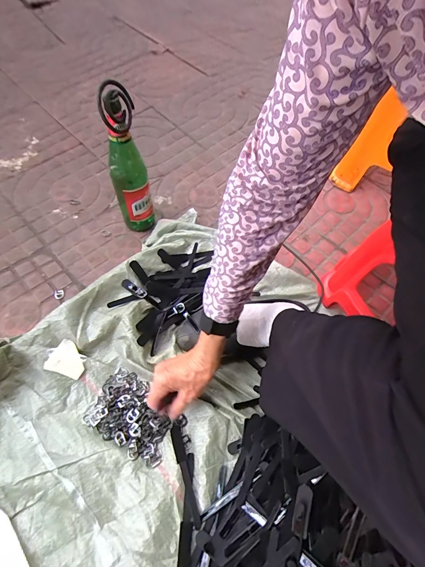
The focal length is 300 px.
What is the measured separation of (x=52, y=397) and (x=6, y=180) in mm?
538

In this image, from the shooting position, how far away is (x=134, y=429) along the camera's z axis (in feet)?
1.601

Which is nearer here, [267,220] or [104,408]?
[267,220]

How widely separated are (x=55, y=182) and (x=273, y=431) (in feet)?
2.387

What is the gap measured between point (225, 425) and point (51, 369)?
0.996 feet

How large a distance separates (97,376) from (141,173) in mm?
393

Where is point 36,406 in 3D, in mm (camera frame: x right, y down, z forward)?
(-287, 201, 491)

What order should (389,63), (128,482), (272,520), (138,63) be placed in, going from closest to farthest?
(389,63) → (272,520) → (128,482) → (138,63)

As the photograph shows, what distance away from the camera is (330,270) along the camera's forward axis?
662 millimetres

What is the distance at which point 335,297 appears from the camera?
59.9 cm

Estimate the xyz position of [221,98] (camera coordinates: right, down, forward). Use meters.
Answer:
(0.030, -0.589, 0.962)

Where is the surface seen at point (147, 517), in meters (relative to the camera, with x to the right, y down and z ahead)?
(-0.090, 0.328, 0.422)

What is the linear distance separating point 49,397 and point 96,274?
25.0 cm

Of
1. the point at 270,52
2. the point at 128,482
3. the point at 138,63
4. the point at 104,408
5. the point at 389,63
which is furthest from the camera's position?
the point at 270,52

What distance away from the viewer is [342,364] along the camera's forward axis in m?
0.243

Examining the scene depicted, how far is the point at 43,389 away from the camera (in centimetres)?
50.0

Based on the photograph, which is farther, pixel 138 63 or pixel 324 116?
pixel 138 63

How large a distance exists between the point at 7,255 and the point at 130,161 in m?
0.336

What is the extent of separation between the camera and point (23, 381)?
0.502 metres

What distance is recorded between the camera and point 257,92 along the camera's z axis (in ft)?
3.461

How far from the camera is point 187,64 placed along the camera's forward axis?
1.059 m

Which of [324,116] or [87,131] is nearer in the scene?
[324,116]

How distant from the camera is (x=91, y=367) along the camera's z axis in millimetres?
529
